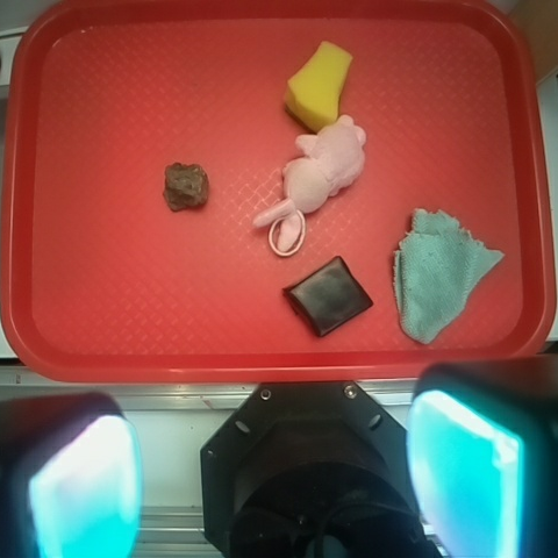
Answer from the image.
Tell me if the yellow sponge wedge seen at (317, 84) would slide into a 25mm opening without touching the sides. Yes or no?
No.

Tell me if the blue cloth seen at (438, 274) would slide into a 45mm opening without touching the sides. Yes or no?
No.

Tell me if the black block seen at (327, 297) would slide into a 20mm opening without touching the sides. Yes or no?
No.

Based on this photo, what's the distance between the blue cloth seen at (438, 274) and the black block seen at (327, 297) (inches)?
3.1in.

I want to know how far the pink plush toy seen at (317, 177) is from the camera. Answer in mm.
257mm.

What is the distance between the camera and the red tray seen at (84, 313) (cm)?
28.3cm.

